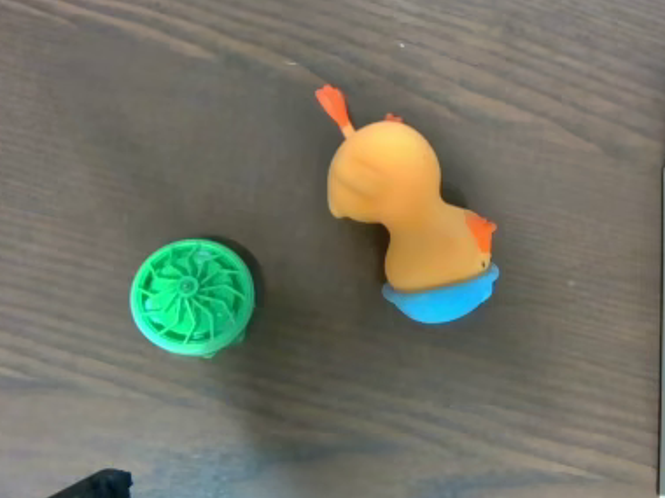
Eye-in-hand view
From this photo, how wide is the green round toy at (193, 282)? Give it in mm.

52

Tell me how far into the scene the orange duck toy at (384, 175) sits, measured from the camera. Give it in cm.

25

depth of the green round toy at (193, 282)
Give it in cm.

24

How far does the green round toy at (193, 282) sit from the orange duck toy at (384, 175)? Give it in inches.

4

